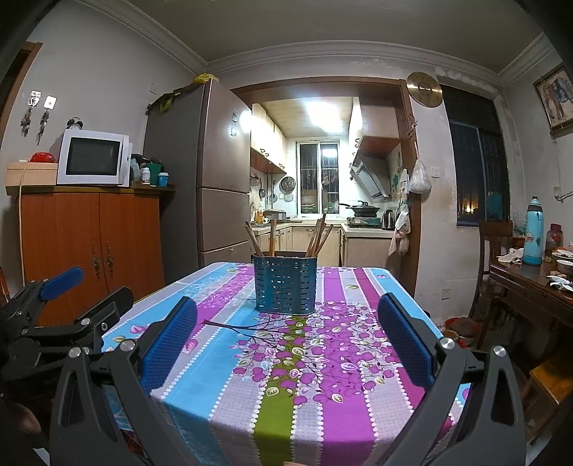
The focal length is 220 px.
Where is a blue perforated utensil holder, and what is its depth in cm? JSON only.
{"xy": [285, 279], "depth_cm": 48.5}
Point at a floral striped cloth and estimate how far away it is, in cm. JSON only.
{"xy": [317, 389], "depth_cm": 25.4}
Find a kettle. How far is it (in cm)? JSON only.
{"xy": [389, 222], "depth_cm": 203.3}
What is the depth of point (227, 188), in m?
1.31
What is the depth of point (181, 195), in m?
1.13
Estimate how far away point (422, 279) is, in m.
1.49
